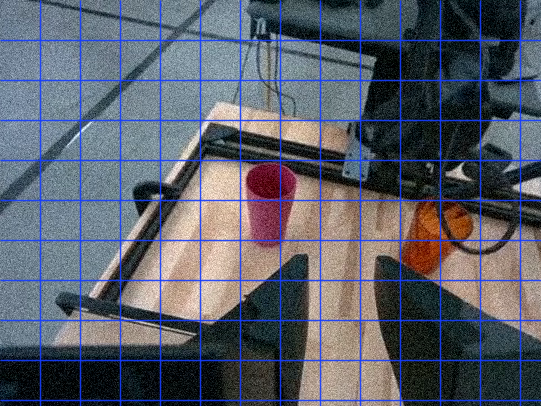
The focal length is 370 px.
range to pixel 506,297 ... 0.567m
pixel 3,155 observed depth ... 2.001m
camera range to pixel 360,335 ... 0.523m
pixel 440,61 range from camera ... 0.345m
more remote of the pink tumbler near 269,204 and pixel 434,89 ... The pink tumbler near 269,204
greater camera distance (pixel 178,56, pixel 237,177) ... Pixel 178,56
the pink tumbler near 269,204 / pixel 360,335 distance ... 0.233m
